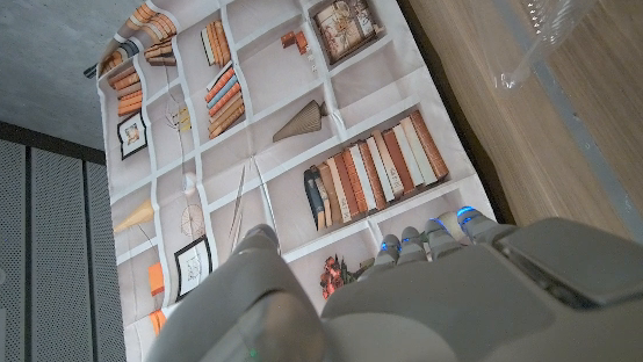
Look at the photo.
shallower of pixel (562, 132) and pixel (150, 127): pixel (562, 132)
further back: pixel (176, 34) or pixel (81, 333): pixel (81, 333)
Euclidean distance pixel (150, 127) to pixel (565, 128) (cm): 87
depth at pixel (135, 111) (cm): 78
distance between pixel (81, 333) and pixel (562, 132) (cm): 163
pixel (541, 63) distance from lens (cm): 23
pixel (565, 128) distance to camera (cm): 22
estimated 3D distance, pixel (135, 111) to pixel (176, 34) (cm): 23
